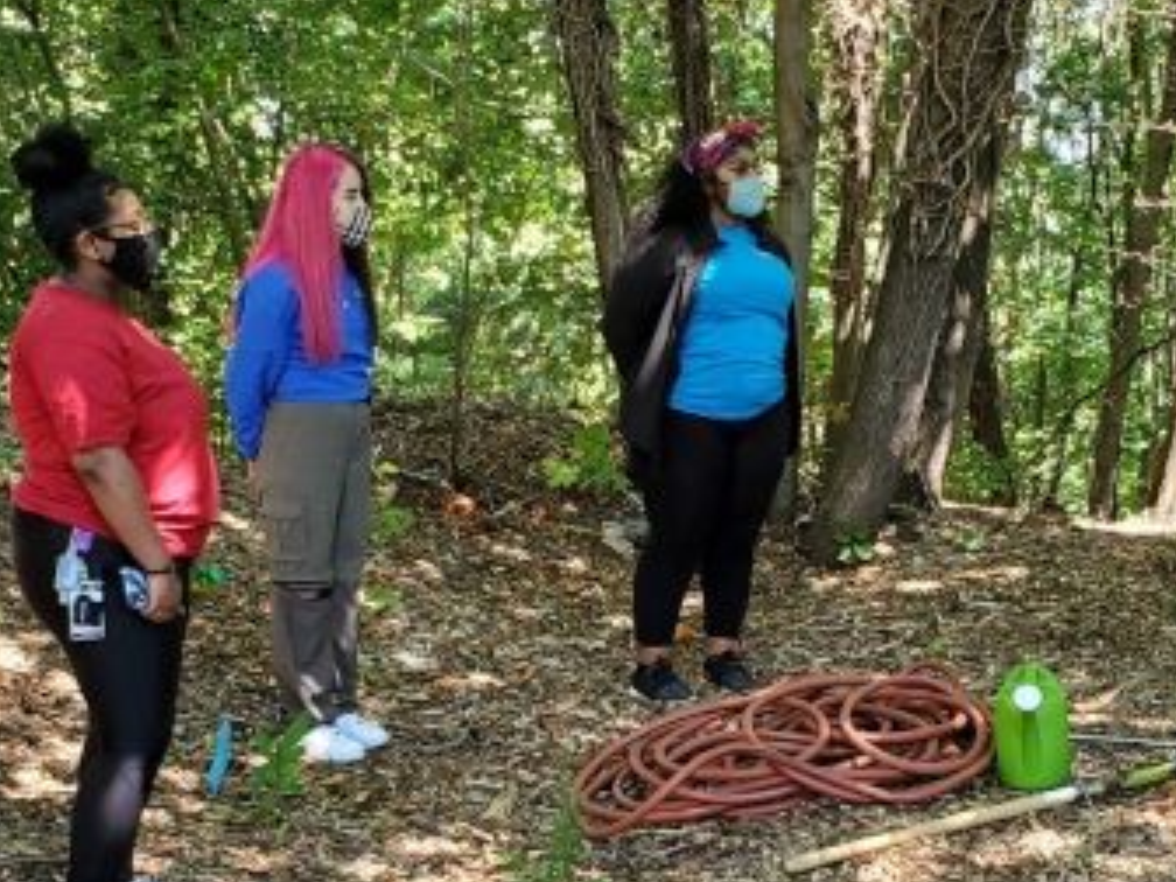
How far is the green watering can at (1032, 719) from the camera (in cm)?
448.4
